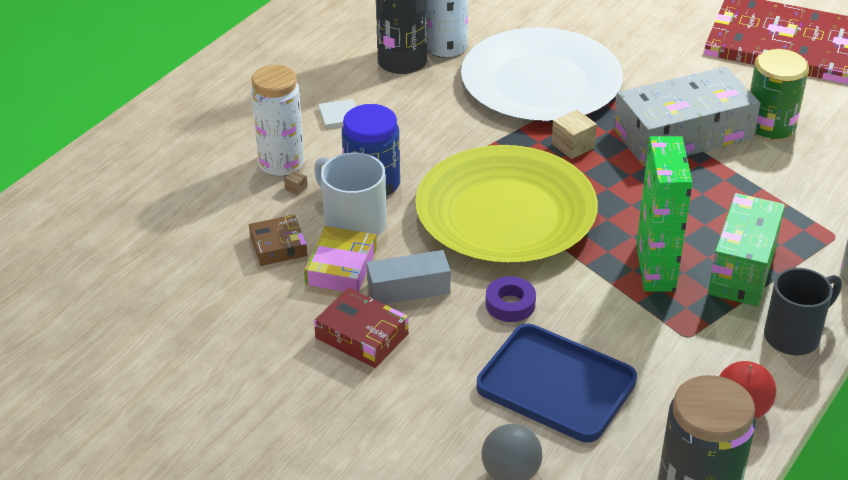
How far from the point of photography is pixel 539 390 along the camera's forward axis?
5.466 ft

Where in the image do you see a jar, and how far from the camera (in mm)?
[277, 120], 1901 mm

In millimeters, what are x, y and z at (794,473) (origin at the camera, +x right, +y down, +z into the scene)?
(648, 408, 2491)

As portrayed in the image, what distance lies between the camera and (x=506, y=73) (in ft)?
7.03

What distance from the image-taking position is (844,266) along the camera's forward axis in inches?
70.75

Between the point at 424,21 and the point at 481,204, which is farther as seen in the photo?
the point at 424,21

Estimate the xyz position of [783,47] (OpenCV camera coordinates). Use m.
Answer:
(0.547, -0.293, 2.166)

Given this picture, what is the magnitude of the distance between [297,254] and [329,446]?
321 millimetres

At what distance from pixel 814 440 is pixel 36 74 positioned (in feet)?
6.53

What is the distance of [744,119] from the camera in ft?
6.54

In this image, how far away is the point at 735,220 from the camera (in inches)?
70.16

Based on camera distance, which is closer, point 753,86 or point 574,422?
point 574,422

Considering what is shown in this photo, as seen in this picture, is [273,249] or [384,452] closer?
[384,452]

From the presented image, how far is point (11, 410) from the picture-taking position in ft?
5.42

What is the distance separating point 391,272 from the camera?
1.77 metres

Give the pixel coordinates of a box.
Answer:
(340, 259)

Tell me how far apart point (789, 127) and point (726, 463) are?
71.7 centimetres

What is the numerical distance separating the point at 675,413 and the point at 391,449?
1.106ft

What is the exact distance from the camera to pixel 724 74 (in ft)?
6.67
